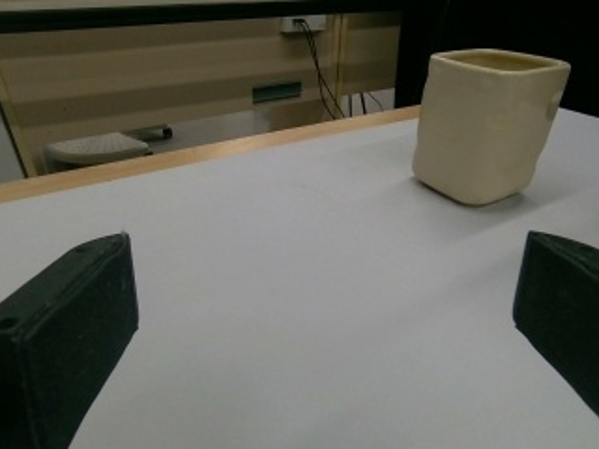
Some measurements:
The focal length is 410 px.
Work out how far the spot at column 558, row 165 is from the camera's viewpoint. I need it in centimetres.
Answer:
41.5
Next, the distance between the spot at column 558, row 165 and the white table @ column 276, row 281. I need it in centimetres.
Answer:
32.9
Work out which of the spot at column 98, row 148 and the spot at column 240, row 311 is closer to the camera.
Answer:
spot at column 240, row 311
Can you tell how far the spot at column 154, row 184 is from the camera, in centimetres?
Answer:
36.6
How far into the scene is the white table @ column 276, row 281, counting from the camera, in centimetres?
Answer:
25.7
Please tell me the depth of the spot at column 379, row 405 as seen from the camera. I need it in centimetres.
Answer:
18.5
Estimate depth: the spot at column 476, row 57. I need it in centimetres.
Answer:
35.0
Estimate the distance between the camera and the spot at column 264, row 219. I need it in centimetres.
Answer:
31.9
